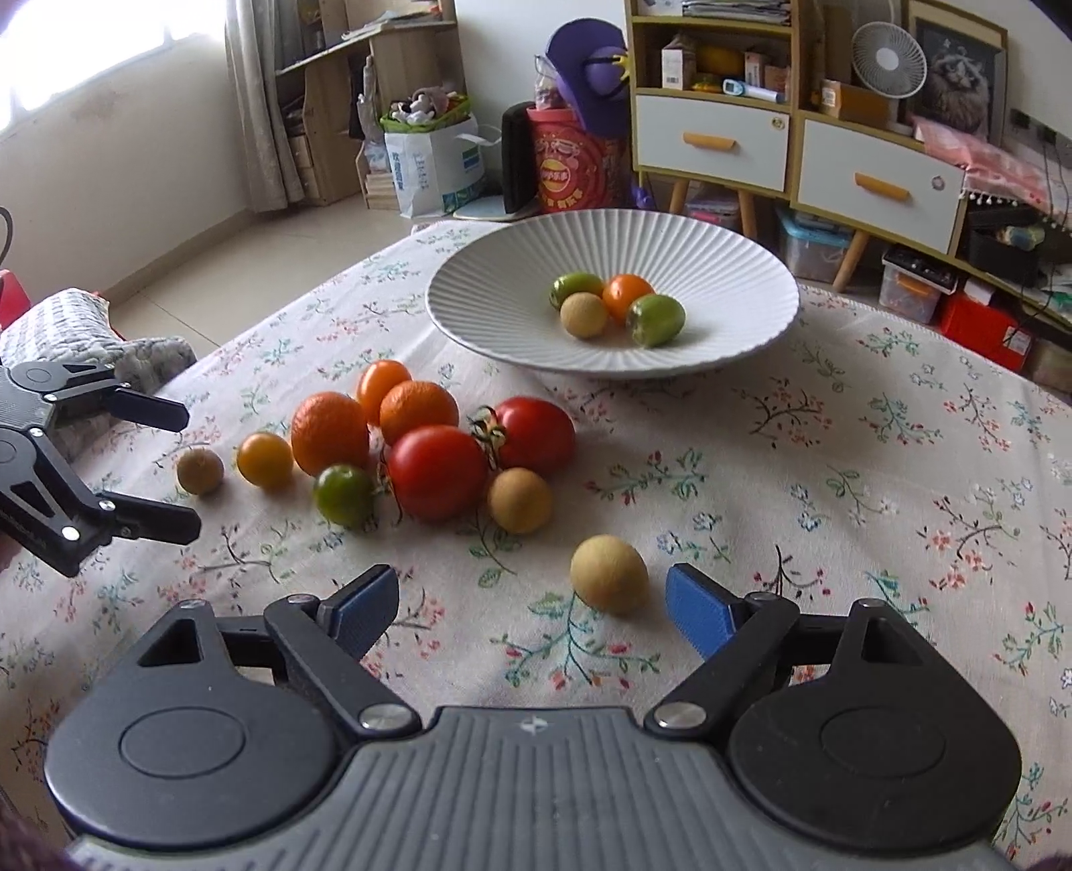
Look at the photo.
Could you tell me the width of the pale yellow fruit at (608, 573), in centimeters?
2.6 cm

